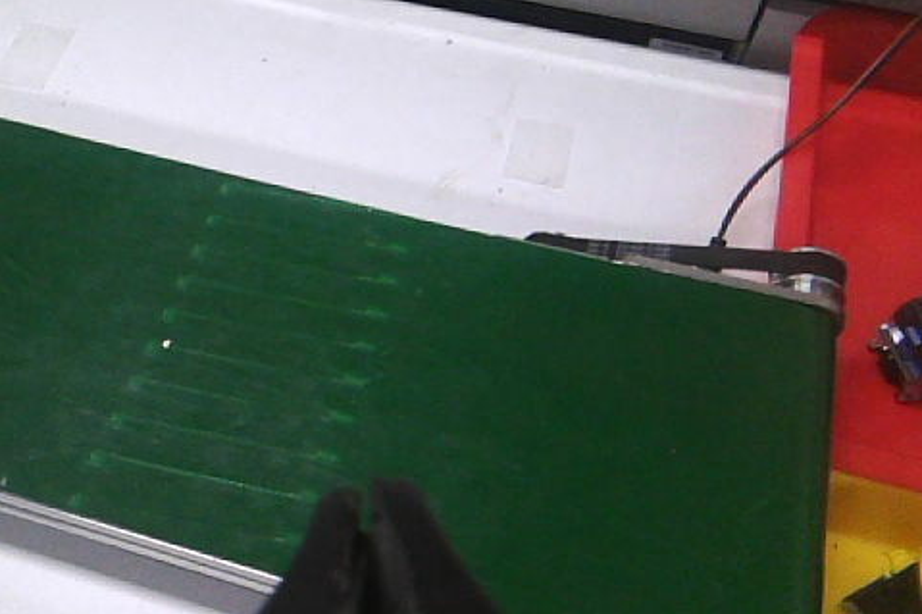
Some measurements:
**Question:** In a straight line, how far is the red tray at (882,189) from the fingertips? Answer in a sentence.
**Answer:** The distance from the fingertips to the red tray at (882,189) is 41.4cm.

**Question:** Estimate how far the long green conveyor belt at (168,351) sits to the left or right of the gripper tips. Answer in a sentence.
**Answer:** With respect to the gripper tips, the lateral displacement of the long green conveyor belt at (168,351) is 7.1cm left.

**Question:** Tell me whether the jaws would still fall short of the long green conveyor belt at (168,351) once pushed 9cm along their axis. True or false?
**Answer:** true

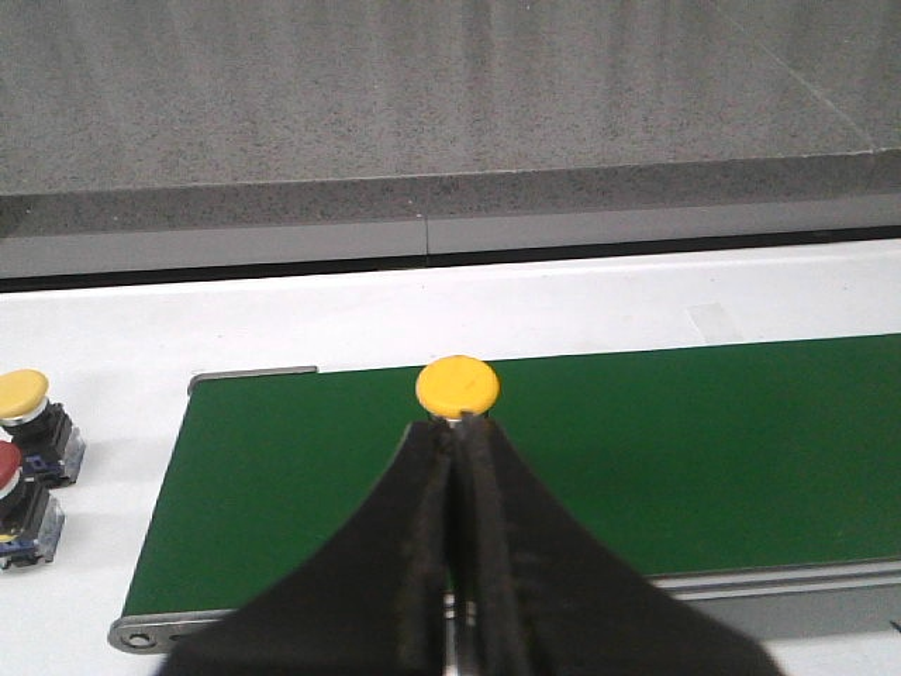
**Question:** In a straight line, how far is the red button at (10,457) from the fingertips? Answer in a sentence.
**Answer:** The distance from the fingertips to the red button at (10,457) is 36.0cm.

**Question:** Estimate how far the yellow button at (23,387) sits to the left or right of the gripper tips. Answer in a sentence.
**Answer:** With respect to the gripper tips, the lateral displacement of the yellow button at (23,387) is 25.2cm left.

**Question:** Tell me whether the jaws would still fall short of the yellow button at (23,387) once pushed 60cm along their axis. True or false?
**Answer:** false

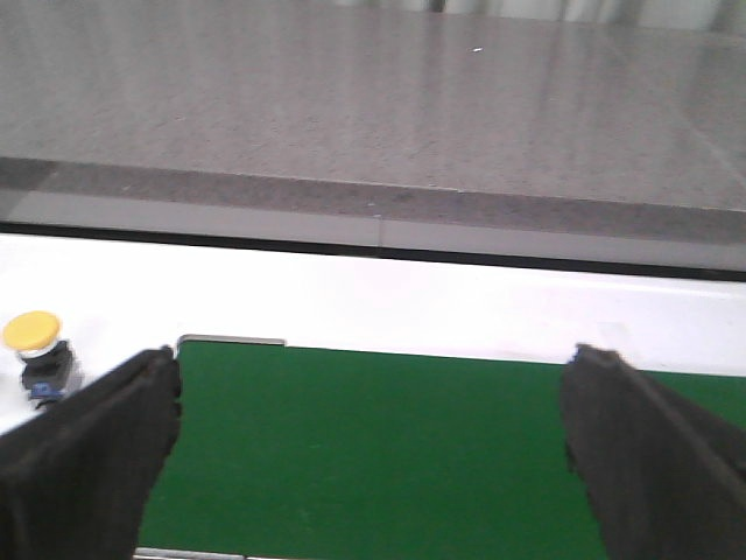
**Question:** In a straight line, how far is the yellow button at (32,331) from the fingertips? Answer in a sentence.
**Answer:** The distance from the fingertips to the yellow button at (32,331) is 39.2cm.

